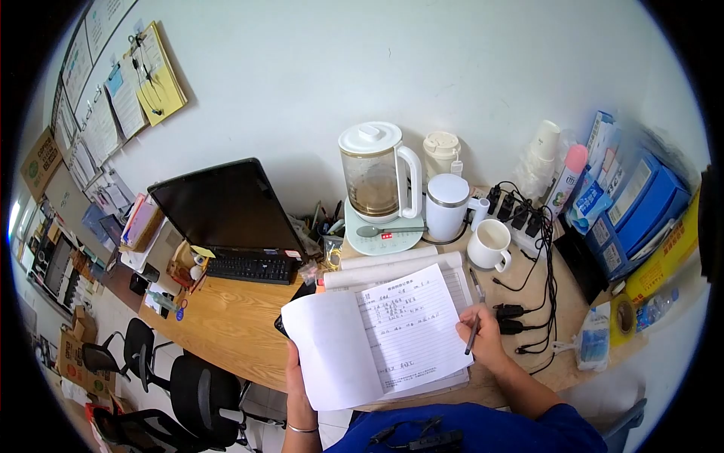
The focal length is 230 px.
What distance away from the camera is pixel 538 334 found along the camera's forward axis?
338 millimetres

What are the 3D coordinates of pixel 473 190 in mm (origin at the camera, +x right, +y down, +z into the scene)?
(293, -89, 569)

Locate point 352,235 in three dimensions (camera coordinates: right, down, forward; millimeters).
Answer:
(-28, 26, 539)

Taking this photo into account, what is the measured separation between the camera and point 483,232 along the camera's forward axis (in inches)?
18.55

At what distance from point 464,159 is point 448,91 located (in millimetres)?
191

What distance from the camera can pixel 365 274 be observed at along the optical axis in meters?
0.465

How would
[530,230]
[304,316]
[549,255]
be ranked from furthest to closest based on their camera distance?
1. [530,230]
2. [549,255]
3. [304,316]

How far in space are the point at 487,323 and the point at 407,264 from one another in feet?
0.669

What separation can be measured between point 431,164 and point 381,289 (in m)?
0.294

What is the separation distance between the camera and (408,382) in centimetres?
32.5

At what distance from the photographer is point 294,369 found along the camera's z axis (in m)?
0.335

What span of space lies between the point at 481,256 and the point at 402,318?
202 millimetres

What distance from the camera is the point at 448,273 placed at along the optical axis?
450 mm

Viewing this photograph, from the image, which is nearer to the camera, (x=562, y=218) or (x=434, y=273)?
(x=434, y=273)

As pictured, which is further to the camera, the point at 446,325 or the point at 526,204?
the point at 526,204

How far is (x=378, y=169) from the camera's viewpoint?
1.643ft

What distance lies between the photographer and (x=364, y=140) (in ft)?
1.410

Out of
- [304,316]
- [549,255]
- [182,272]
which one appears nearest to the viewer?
[304,316]

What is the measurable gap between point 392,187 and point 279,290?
0.502 metres

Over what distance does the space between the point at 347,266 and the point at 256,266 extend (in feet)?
1.484

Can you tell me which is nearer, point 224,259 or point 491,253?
point 491,253

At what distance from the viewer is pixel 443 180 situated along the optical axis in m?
0.445

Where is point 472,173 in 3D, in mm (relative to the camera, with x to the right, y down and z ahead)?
(290, -135, 567)
